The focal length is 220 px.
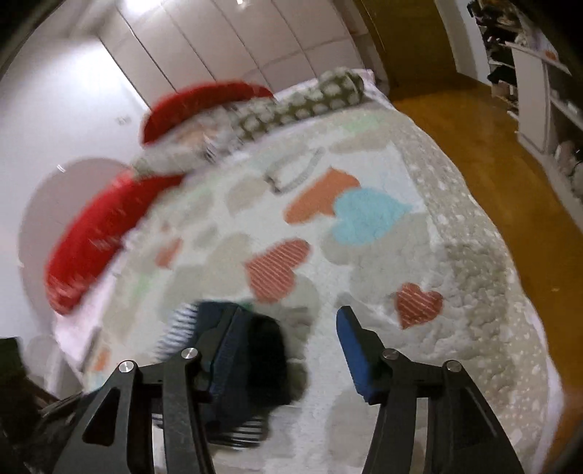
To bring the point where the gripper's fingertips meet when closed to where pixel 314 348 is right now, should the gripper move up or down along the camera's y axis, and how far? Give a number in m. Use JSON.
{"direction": "down", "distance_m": 0.050}

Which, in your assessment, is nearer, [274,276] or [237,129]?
[274,276]

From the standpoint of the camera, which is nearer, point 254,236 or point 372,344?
point 372,344

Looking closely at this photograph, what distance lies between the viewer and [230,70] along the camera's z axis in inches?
58.28

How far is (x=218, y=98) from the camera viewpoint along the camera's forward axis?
71.3 cm

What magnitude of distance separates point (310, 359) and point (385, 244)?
133 mm

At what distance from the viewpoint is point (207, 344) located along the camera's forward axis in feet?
0.281

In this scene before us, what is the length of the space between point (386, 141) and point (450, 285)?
0.862 feet

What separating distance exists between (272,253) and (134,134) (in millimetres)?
2251

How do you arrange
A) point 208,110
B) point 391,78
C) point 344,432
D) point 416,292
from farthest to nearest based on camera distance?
1. point 391,78
2. point 208,110
3. point 416,292
4. point 344,432

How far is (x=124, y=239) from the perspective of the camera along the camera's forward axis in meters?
0.695

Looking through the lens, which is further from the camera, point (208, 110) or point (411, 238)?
point (208, 110)

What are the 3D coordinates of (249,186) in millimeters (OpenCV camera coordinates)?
(-76, -128, 430)

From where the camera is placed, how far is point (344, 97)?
0.468m

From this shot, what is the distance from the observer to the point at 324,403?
150 mm

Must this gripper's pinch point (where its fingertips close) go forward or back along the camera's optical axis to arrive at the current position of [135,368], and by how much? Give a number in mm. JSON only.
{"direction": "back", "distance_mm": 68}

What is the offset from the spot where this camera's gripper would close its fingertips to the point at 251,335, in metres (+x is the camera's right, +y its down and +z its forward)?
(-0.030, 0.032, 0.043)

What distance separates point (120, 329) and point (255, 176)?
17.62 inches

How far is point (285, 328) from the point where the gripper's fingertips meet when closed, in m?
0.090

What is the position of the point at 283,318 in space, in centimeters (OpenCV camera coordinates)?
(-0.4, 6.8, 21.8)

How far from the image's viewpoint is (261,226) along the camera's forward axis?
33.1 cm

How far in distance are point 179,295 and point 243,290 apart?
0.135m

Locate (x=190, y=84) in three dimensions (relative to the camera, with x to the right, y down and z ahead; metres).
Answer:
(-0.938, -1.618, 1.567)

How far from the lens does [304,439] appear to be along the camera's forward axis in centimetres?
13.4

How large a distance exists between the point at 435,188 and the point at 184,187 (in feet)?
2.258

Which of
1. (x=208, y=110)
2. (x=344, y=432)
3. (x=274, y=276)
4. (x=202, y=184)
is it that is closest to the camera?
(x=344, y=432)

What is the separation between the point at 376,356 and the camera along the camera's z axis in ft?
0.246
